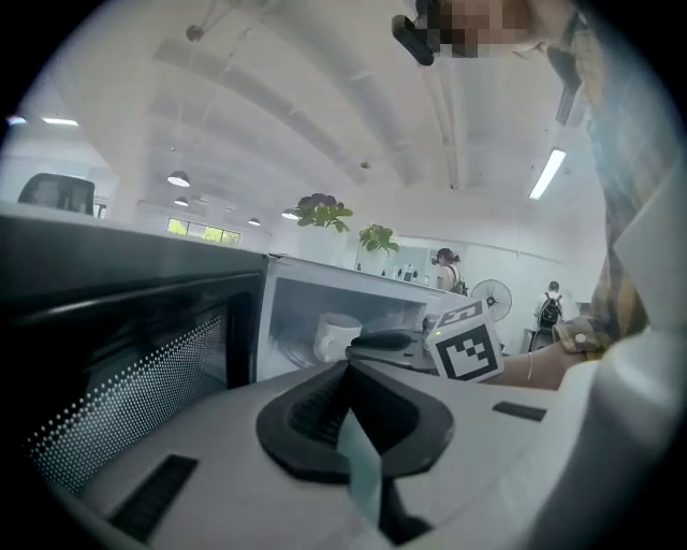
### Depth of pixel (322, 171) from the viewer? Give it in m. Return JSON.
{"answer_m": 3.80}

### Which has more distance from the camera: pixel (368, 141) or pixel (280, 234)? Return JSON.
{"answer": "pixel (280, 234)"}

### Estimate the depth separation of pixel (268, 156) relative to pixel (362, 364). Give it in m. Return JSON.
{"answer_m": 3.16}

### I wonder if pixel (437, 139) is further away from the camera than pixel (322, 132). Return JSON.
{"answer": false}

